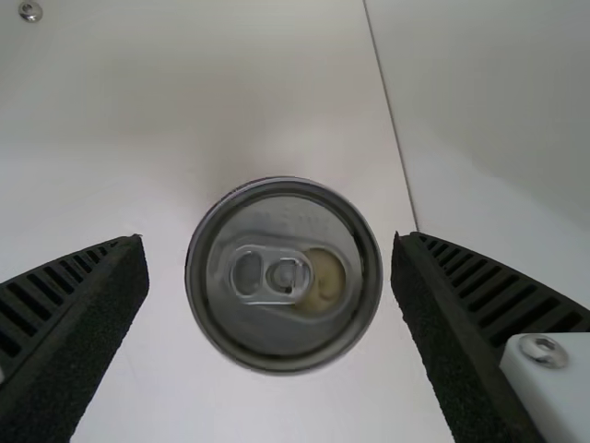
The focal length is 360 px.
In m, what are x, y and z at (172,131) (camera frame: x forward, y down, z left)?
(0.240, -0.060, 0.082)

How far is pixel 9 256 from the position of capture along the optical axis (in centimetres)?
22.4

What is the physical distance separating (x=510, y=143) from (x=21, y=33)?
0.317 meters

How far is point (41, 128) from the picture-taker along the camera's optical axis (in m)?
0.229

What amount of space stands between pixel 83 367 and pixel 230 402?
0.614 ft

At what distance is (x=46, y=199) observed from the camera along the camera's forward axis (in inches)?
8.98

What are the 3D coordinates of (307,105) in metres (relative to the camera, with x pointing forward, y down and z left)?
(0.254, -0.081, -0.008)

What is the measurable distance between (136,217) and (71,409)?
0.580 ft

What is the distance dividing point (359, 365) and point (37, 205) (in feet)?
0.783

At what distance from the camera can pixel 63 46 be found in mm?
232

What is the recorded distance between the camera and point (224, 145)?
245mm

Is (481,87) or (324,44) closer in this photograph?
(481,87)

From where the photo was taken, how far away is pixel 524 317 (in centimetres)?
7.4

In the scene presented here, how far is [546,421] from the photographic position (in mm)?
53

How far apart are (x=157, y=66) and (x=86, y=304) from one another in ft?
0.673

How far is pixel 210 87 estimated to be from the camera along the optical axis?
0.803 feet

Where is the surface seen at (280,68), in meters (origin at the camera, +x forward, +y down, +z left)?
(0.252, -0.106, 0.010)

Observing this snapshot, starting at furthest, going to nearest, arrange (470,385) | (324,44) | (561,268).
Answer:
1. (324,44)
2. (561,268)
3. (470,385)

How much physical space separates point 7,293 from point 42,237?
6.96 inches

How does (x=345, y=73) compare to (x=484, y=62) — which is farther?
(x=345, y=73)

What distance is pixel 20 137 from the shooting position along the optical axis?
22.7 centimetres

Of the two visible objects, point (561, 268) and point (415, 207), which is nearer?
point (561, 268)

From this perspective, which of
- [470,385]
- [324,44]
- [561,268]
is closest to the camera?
[470,385]
